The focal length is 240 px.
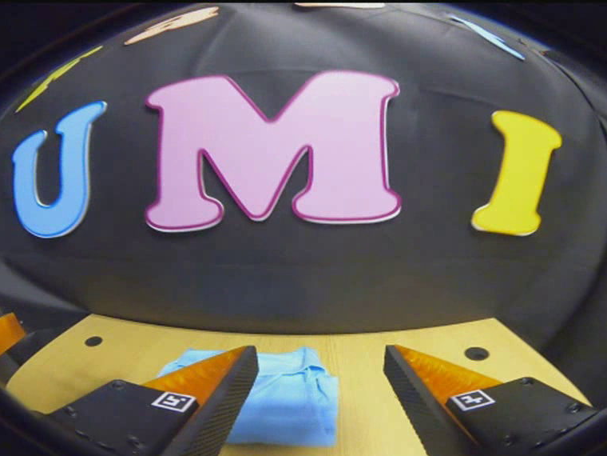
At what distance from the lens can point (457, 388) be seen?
0.064 metres

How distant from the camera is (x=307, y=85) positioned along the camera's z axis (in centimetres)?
27.0

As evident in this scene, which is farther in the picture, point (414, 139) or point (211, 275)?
point (211, 275)

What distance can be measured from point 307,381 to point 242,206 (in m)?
0.345

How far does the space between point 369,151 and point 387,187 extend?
6.5 centimetres

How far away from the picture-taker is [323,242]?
1.210 feet

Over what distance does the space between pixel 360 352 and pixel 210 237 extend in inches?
15.44

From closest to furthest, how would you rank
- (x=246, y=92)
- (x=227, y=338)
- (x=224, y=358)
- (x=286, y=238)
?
(x=224, y=358)
(x=246, y=92)
(x=286, y=238)
(x=227, y=338)

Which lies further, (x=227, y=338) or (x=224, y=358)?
(x=227, y=338)

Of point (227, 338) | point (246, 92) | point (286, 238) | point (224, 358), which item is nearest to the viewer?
point (224, 358)

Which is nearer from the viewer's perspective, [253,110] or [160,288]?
[253,110]

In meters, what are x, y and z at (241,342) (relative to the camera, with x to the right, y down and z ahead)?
(-0.145, 0.283, 0.474)

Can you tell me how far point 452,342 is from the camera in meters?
0.415

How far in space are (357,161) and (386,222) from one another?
112 mm

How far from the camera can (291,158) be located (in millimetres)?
315

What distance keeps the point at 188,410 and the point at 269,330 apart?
451 millimetres

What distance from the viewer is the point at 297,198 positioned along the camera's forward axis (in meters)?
0.340

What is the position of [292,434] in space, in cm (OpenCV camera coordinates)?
(-2.3, 32.6, 21.5)

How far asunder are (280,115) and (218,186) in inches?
5.64

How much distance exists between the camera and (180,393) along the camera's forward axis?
68 millimetres

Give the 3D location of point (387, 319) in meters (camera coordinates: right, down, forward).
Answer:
(0.177, 0.214, 0.453)

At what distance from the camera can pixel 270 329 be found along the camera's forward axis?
467 mm

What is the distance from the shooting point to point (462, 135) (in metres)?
0.289
